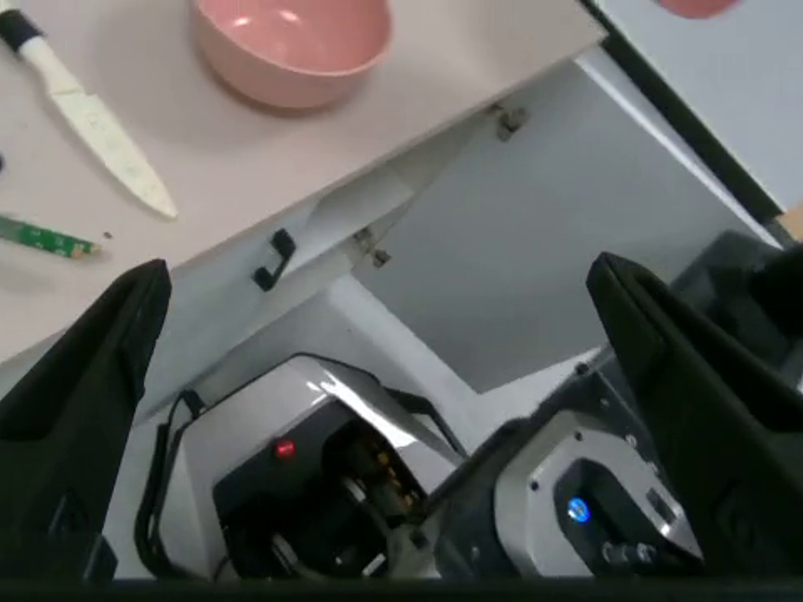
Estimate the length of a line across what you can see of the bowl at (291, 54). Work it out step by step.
Actual span ≈ 12.4 cm
Opposite edges: (204, 54), (383, 54)
Span in pixels = 383 − 204 = 179 px
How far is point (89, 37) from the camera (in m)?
0.381
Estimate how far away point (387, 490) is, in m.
0.961
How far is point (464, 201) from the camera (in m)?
0.875
